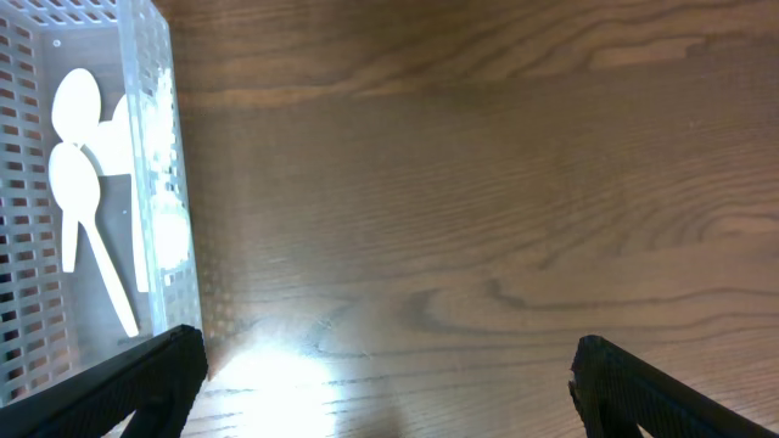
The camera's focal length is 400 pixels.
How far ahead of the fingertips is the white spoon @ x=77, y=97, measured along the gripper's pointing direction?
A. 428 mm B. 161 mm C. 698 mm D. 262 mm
D. 262 mm
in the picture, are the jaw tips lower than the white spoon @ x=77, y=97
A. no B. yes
B. yes
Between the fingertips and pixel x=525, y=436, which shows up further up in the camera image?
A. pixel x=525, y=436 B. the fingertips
B. the fingertips
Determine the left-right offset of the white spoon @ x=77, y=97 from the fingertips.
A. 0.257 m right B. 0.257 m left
B. 0.257 m left
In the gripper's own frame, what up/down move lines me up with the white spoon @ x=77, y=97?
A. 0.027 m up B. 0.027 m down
A. 0.027 m up
